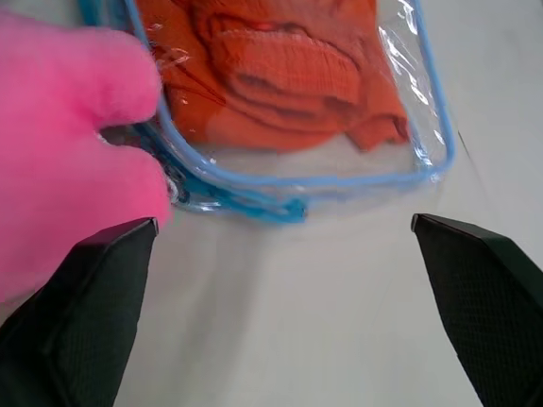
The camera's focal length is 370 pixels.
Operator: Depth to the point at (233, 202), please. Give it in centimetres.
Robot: 17 cm.
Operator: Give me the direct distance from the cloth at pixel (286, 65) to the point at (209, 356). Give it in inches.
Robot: 6 in.
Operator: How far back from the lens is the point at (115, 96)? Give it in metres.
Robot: 0.12 m.
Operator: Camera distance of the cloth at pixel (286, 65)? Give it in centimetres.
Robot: 19 cm.
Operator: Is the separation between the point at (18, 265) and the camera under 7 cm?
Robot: No.
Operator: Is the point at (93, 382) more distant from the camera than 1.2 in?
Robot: Yes.
